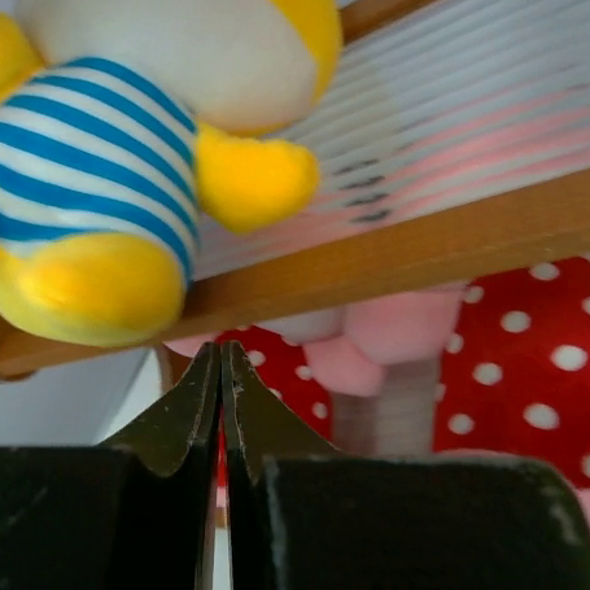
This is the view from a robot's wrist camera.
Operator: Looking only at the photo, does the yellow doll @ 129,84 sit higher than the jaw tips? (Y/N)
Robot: Y.
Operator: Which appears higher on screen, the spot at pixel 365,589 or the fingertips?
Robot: The fingertips.
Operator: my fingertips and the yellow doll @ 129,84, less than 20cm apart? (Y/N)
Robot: Y.
